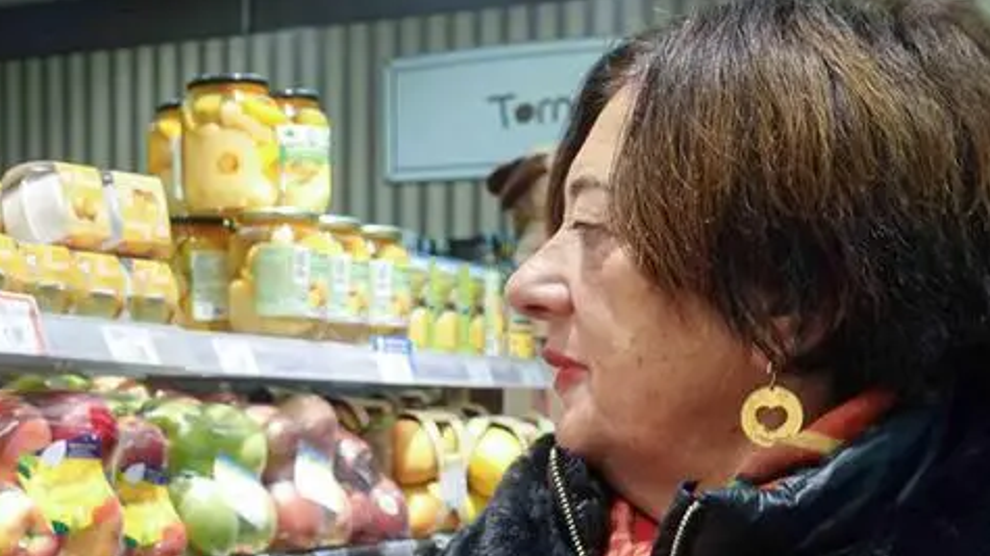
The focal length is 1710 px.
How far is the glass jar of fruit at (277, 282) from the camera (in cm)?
267.0
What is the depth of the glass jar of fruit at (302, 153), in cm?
276.2
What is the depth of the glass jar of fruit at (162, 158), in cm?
284.6
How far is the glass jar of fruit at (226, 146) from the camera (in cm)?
271.1
